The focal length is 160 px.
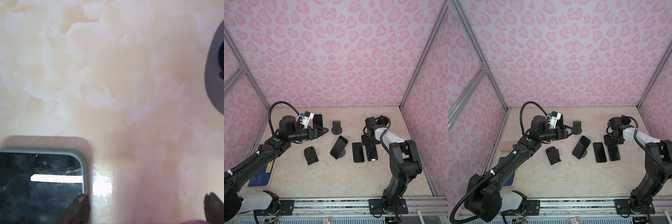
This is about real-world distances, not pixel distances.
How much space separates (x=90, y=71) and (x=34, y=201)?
0.338 ft

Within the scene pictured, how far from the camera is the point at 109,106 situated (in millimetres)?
123

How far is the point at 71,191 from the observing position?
0.126m

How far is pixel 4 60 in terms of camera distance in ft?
0.432

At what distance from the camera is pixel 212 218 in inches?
2.76

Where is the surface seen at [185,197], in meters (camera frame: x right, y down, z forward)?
(0.063, 0.069, 0.122)

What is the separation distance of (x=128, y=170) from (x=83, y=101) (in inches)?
2.49

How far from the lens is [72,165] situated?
0.123m

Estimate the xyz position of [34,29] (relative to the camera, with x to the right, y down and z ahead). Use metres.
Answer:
(-0.052, -0.055, 0.125)

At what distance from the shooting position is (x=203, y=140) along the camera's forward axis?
113mm

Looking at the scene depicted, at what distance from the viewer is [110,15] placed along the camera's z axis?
11.4 centimetres

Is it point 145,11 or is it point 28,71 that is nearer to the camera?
point 145,11

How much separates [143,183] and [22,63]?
0.126m

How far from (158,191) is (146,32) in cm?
11.8

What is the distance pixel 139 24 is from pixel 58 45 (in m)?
0.061

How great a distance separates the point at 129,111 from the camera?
120 millimetres

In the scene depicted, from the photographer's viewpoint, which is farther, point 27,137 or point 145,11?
point 27,137

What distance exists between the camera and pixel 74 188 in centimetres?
12.5

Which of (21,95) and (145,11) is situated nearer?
(145,11)

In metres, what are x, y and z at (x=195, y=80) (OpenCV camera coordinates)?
(0.064, -0.023, 0.108)

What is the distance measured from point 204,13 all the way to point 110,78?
82 mm
